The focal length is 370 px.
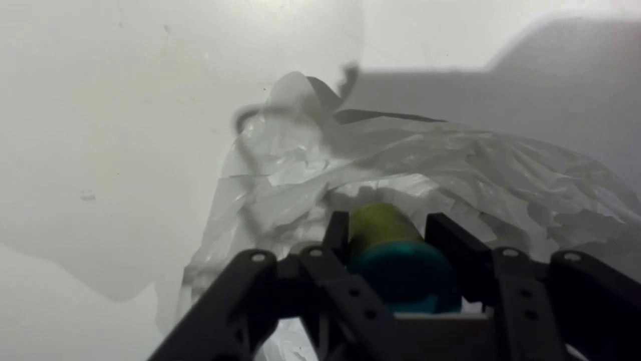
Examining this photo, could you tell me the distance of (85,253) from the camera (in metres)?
0.28

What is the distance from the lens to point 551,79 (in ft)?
0.68

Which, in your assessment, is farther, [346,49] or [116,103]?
[116,103]

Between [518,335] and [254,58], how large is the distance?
7.55 inches

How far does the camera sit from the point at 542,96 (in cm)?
21.2

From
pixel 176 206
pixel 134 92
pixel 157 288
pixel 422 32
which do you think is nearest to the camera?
pixel 422 32

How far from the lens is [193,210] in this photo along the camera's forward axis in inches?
10.16

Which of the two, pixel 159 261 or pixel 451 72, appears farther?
pixel 159 261

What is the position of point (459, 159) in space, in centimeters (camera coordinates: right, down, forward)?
(6.8, -1.1, 18.2)

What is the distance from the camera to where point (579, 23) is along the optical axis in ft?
0.65

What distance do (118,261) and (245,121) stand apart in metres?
0.15

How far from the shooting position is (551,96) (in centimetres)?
21.1

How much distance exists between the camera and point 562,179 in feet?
0.60

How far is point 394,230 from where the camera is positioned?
14.1cm

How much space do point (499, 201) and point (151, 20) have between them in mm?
219

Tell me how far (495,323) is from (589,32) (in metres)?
0.19

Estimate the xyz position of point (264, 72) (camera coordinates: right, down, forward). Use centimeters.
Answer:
(-3.4, -6.6, 21.9)
